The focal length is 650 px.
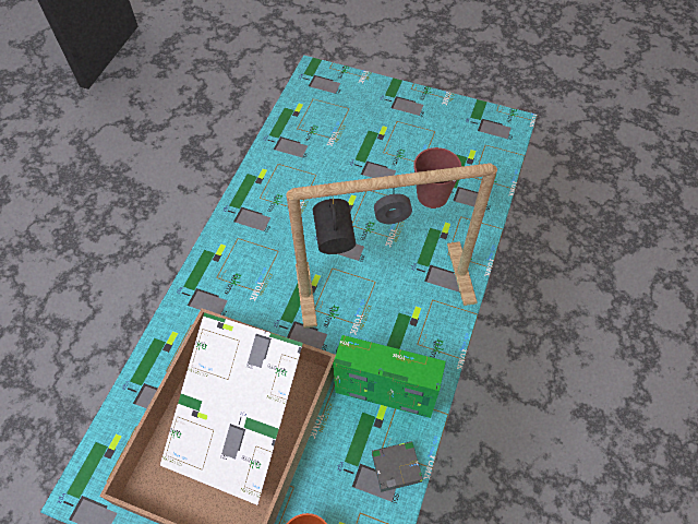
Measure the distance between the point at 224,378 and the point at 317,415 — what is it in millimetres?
218

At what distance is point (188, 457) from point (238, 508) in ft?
0.440

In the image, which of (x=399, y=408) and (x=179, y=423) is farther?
(x=399, y=408)

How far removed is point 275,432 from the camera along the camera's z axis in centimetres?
116.8

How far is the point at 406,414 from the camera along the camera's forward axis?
1.316 m

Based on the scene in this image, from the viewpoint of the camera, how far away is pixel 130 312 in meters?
2.467

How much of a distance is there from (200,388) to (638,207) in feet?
7.003

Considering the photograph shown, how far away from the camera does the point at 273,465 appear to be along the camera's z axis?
1263mm

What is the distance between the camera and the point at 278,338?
1192 millimetres

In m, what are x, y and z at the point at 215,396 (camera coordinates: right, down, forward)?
(-0.248, 0.250, 1.213)

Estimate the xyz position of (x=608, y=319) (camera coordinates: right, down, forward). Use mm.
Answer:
(968, 214, 2438)

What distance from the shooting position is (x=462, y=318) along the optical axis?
56.09 inches

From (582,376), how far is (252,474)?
5.026ft

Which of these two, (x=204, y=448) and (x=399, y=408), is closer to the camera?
(x=204, y=448)

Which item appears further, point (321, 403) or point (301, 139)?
point (301, 139)

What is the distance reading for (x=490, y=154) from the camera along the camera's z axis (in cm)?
166.0

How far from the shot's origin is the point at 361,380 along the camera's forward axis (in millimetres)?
1237
